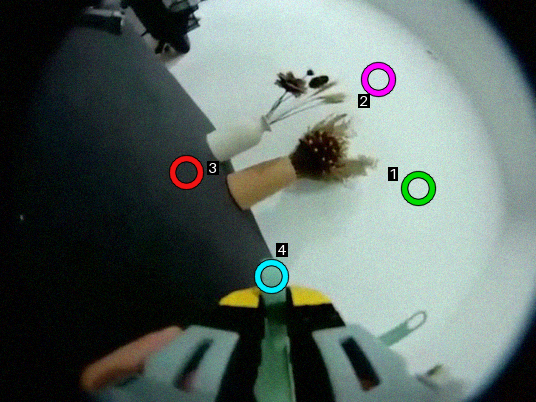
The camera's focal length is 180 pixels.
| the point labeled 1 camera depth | 47.0 cm. |
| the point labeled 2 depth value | 51.0 cm. |
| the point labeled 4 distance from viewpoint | 9.7 cm. |
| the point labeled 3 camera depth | 19.2 cm. |
